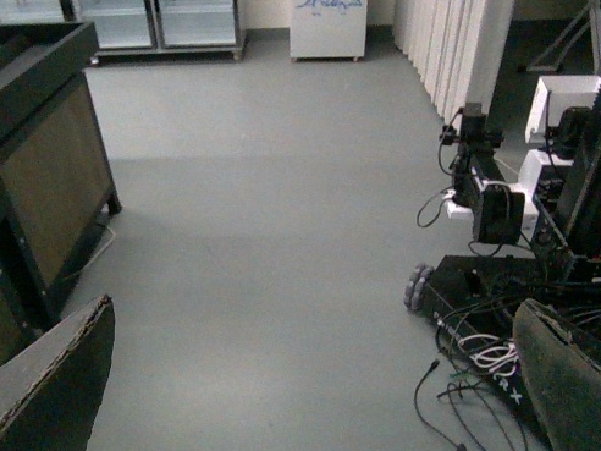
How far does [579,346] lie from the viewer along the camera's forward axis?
86 mm

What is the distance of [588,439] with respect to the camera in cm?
8.4

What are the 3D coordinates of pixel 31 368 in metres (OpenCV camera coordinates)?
(-0.042, 0.022, 0.074)

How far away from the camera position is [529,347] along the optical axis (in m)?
0.099

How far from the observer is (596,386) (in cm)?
8.2

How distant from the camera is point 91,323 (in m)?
0.087

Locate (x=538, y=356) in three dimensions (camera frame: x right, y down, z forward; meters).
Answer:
(0.045, 0.025, 0.096)

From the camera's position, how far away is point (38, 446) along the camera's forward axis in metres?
0.073

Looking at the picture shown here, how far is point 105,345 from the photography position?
95 millimetres

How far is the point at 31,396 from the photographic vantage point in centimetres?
7.0

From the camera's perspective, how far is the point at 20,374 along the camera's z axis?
7.3cm
